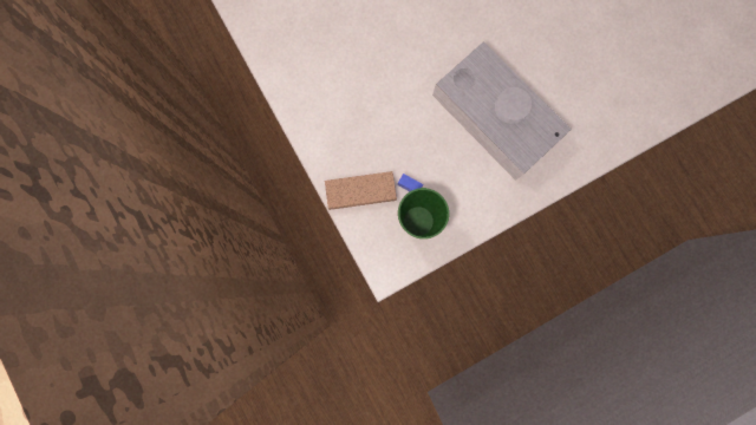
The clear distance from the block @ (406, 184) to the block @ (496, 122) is 12 cm.
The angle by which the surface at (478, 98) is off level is 0 degrees.
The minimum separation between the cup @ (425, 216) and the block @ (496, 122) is 13 cm.
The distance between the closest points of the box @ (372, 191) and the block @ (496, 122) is 14 cm.
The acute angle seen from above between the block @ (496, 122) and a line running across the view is 47 degrees.
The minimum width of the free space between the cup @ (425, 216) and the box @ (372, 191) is 2 cm.
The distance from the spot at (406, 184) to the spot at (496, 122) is 18 cm.
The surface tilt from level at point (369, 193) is 0 degrees.
